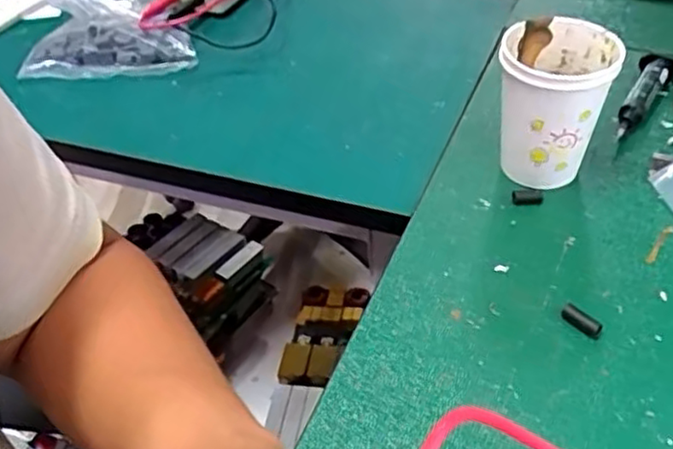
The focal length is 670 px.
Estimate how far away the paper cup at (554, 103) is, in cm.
44.3
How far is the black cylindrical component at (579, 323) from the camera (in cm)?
37.4
